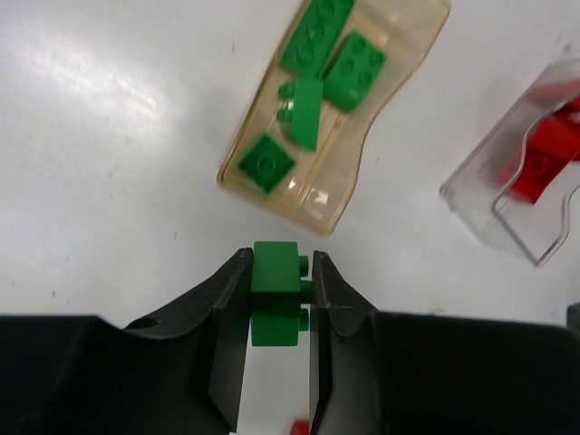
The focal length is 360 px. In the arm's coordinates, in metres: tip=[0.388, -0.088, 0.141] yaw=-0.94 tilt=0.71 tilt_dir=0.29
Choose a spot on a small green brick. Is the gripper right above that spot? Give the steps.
Small green brick: pixel (266, 163)
Going straight down, the gripper lands at: (275, 260)
Error right in the picture ≈ 0.020 m (measured parallel to the ground, though from here the point appears left of the landing spot)
Error up in the picture ≈ 0.034 m
Picture right, in the arm's axes = (cos(yaw), sin(yaw)) = (cos(-0.94), sin(-0.94)) = (0.590, -0.808)
Picture up, in the arm's axes = (-sin(yaw), cos(yaw)) = (0.808, 0.590)
Move = error right · picture right + error up · picture up = 0.020 · (0.590, -0.808) + 0.034 · (0.808, 0.590) = (0.039, 0.004) m
New position = tip + move = (0.388, -0.088) + (0.039, 0.004) = (0.427, -0.084) m
Length of the move = √(0.039² + 0.004²) = 0.039 m
Lined up (within 0.02 m)? 0.039 ≥ 0.02, so no
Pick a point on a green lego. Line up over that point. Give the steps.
Green lego: pixel (357, 67)
Going straight down, the gripper lands at: (275, 260)
Error right in the picture ≈ 0.084 m
Error up in the picture ≈ 0.100 m
Picture right, in the arm's axes = (cos(yaw), sin(yaw)) = (cos(-0.94), sin(-0.94)) = (0.590, -0.808)
Picture up, in the arm's axes = (-sin(yaw), cos(yaw)) = (0.808, 0.590)
Move = error right · picture right + error up · picture up = 0.084 · (0.590, -0.808) + 0.100 · (0.808, 0.590) = (0.130, -0.009) m
New position = tip + move = (0.388, -0.088) + (0.130, -0.009) = (0.518, -0.097) m
Length of the move = √(0.130² + (-0.009)²) = 0.130 m
Lined up before the move (within 0.02 m)? 0.130 ≥ 0.02, so no
